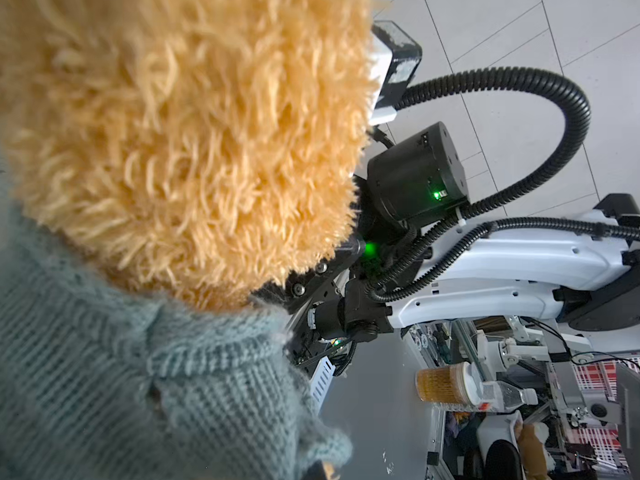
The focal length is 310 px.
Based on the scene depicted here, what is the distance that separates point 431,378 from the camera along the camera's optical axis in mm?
800

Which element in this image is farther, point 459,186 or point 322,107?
point 459,186

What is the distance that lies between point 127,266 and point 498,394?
95.2cm

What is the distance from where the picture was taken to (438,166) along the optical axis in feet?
0.751

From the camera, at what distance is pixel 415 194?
240 millimetres

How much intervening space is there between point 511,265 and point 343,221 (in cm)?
27.5

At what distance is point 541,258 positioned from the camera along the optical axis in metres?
0.293

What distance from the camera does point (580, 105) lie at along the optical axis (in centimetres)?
18.1

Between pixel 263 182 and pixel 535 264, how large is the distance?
309 mm

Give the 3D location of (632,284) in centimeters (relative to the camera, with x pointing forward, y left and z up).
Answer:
(28.8, -26.0, -3.7)

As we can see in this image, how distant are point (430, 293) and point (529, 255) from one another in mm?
103

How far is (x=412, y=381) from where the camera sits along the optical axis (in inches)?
31.44

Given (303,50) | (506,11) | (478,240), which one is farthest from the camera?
(506,11)

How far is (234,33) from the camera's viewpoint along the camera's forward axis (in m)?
0.050

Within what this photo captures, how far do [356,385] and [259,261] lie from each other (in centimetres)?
59.1

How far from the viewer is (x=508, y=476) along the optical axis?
1.228 meters

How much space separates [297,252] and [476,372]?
2.790ft

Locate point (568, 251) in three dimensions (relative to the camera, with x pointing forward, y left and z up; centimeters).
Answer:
(29.2, -21.2, -1.1)

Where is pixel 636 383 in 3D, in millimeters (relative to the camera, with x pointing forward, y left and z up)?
(660, -620, -267)

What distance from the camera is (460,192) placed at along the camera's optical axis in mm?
236

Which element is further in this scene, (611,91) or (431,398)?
(431,398)

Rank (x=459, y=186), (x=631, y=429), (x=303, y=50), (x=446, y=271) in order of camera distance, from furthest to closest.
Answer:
(x=631, y=429), (x=446, y=271), (x=459, y=186), (x=303, y=50)

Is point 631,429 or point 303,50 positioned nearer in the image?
point 303,50
